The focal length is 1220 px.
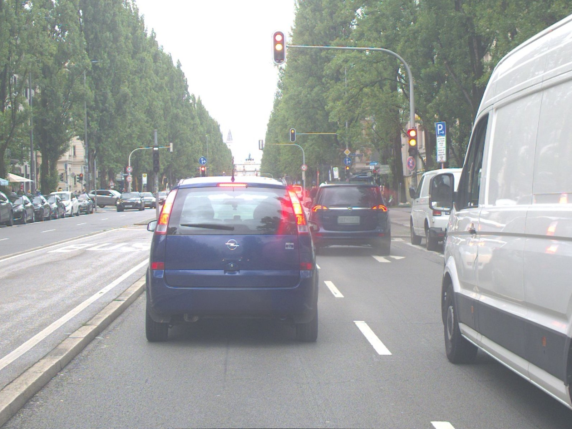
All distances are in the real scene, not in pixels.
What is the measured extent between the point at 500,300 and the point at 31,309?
699 centimetres

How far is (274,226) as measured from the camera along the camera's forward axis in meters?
11.8

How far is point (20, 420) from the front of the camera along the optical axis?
7778 mm

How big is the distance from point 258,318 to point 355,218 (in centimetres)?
1485

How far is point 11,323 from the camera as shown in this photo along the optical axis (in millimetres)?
12468

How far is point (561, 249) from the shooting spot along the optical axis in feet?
22.5

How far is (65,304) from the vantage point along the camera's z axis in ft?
47.6

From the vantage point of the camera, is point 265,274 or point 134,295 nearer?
point 265,274

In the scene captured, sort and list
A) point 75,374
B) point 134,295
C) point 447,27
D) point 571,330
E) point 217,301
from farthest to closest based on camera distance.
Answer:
point 447,27 > point 134,295 > point 217,301 > point 75,374 > point 571,330

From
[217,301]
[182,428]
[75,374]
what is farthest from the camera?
[217,301]

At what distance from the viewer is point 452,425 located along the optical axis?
790 centimetres

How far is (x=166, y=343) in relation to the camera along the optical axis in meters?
11.8

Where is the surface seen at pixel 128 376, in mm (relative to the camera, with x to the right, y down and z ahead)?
(-1245, 1274, 9656)

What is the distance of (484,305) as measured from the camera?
9075 millimetres

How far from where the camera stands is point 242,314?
37.2 ft

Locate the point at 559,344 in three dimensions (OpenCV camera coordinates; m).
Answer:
(1.53, 0.72, 6.86)

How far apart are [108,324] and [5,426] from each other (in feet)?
16.9

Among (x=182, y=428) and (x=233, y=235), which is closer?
(x=182, y=428)

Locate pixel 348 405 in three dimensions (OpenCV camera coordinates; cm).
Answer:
(43, 131, 848)

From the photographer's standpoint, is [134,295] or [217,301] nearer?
[217,301]

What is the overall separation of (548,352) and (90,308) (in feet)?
25.9

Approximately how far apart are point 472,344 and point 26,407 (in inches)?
152

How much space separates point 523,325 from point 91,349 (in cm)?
475
